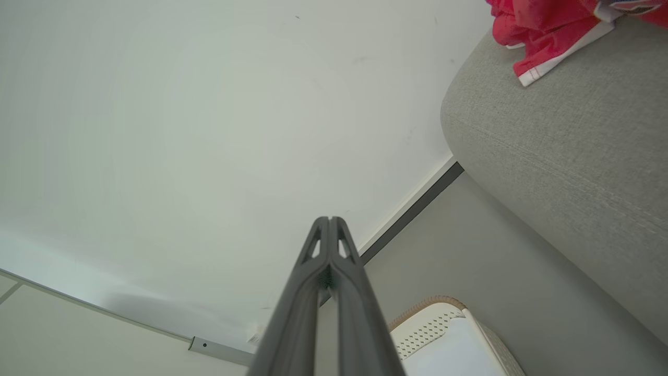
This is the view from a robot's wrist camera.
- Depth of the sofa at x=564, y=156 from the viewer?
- 206 millimetres
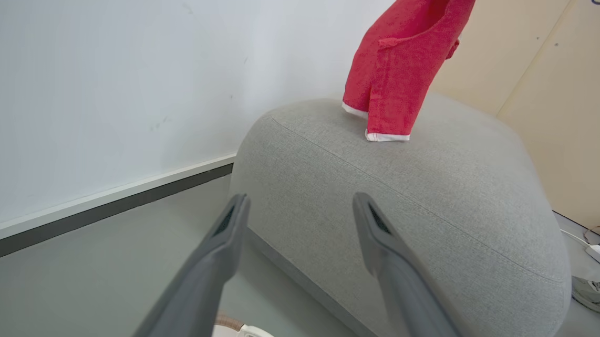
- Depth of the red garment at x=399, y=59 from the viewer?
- 390 millimetres
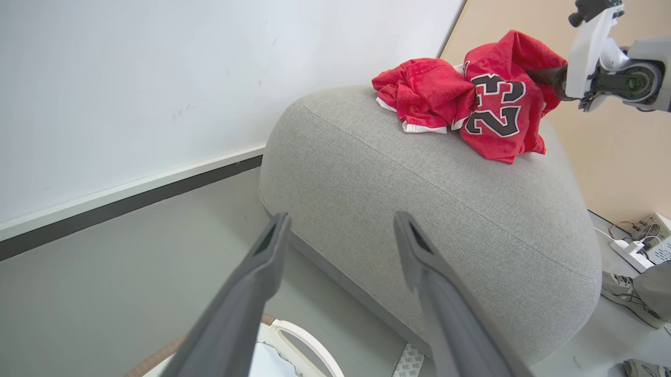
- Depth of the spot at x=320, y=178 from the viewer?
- 405 millimetres
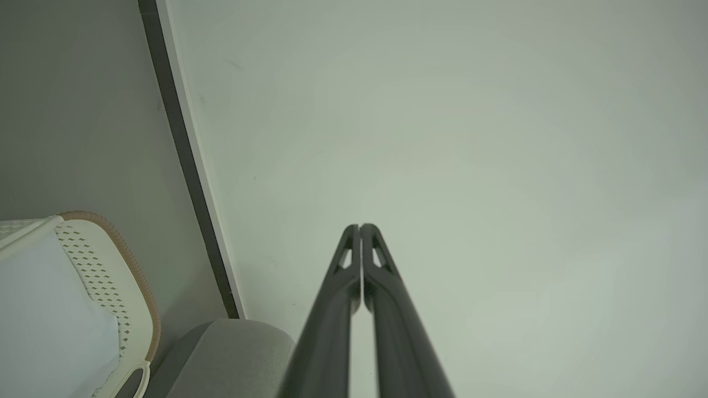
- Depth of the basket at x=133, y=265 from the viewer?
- 410 millimetres
